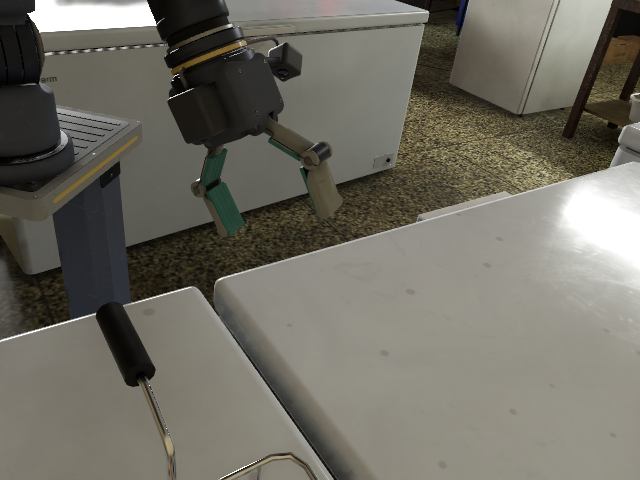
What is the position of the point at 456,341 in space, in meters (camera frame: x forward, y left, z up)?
(0.699, -0.173, -0.129)

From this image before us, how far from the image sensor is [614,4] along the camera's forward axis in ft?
11.143

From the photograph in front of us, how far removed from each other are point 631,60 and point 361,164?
16.358ft

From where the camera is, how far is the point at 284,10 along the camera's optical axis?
2238 mm

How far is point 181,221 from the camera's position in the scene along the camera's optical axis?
226.6cm

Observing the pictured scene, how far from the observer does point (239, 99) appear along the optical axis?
0.402 m

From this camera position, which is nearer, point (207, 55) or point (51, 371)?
point (207, 55)

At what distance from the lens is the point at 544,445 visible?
58.0 cm

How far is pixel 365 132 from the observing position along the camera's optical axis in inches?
108.11

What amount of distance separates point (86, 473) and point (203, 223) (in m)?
1.897

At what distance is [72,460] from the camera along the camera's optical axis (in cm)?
50.4

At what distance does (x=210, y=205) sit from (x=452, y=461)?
0.346 meters

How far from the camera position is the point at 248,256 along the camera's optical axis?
2.266 metres

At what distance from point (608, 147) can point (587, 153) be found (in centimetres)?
26.6

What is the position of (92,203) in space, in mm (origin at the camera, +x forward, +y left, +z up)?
(820, 338, 54)

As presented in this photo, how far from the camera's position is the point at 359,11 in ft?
7.881

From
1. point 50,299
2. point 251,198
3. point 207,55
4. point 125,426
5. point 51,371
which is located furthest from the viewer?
point 251,198

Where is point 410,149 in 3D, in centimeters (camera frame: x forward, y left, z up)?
(339.3, -55.6, 55.6)

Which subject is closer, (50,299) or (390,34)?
(50,299)

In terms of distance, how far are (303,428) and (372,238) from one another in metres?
0.356

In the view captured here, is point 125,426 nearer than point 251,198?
Yes

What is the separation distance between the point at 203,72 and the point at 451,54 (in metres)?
5.595

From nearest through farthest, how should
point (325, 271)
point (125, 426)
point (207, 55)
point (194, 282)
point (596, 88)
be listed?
1. point (207, 55)
2. point (125, 426)
3. point (325, 271)
4. point (194, 282)
5. point (596, 88)
